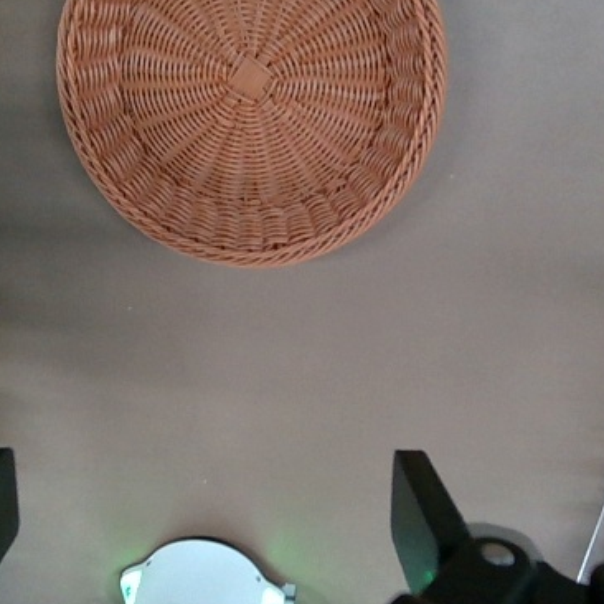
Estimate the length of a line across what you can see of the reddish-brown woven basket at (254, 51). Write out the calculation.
True size: about 28.8 cm
Edge pixels: (58, 64), (444, 64)
Size in pixels = 444 - 58 = 386 px
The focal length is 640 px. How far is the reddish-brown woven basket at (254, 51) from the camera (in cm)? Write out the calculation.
Distance from the camera = focal length * true size / size in pixels = 640 * 28.8 / 386 = 47.8 cm
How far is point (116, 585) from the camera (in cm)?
75.0
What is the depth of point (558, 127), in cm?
52.1
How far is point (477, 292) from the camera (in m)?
0.579
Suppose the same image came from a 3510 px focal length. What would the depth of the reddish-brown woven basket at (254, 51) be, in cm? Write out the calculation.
Distance from the camera = focal length * true size / size in pixels = 3510 * 28.8 / 386 = 261.9 cm
